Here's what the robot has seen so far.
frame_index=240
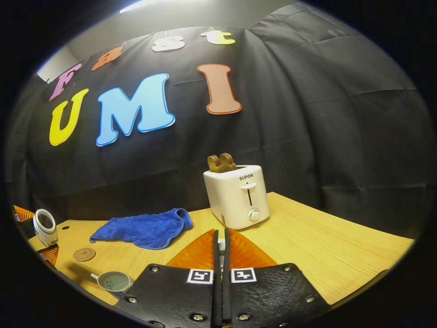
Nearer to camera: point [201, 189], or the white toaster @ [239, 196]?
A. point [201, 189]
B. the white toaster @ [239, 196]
B. the white toaster @ [239, 196]
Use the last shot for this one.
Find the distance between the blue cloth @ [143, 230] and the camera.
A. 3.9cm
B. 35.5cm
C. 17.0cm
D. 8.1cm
B. 35.5cm
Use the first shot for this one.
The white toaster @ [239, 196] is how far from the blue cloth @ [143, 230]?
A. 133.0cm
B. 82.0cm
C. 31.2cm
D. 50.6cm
C. 31.2cm
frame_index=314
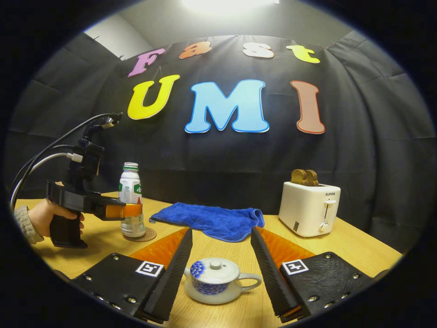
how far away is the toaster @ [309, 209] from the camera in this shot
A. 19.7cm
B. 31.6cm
B. 31.6cm
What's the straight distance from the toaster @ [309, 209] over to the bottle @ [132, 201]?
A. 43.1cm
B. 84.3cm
A. 43.1cm
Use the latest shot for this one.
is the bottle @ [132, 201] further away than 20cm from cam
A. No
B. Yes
B. Yes
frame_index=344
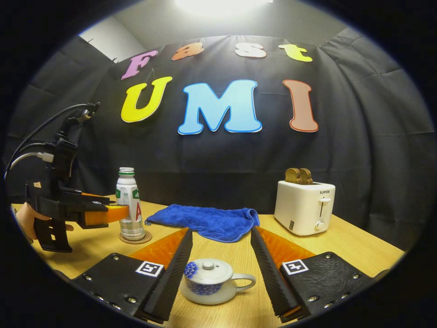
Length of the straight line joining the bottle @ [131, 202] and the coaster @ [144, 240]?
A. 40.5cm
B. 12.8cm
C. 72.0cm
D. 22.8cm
B. 12.8cm
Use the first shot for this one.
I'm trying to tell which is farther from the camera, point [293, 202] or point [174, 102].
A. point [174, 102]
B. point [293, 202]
A. point [174, 102]
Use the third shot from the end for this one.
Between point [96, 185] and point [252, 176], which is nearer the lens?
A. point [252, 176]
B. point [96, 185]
A. point [252, 176]
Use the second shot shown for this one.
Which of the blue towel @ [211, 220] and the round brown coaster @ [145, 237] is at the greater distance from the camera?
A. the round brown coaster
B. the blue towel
B. the blue towel
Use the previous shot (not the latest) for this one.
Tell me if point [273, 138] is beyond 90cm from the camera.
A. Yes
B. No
B. No
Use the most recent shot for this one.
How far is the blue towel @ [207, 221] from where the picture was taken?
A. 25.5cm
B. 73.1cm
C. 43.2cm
C. 43.2cm
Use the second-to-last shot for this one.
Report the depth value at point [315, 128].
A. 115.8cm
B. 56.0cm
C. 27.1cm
B. 56.0cm
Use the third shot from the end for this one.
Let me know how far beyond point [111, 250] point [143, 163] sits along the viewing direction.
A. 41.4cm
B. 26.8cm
B. 26.8cm
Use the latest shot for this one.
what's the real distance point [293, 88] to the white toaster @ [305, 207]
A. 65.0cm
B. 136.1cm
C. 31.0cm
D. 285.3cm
A. 65.0cm
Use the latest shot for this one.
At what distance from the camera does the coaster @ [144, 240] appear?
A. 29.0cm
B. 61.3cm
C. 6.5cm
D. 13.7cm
A. 29.0cm
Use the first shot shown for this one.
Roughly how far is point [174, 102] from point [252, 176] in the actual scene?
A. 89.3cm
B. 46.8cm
B. 46.8cm
